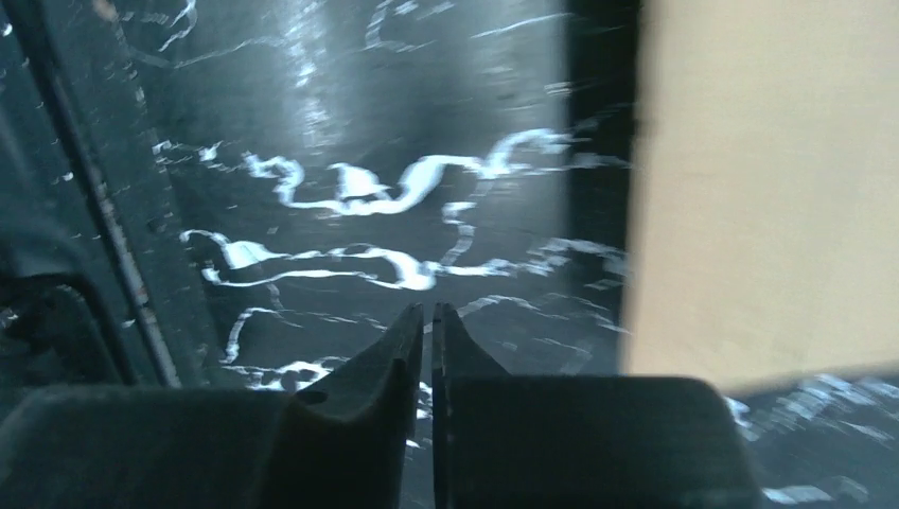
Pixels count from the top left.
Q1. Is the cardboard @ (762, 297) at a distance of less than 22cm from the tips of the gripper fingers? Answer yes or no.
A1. yes

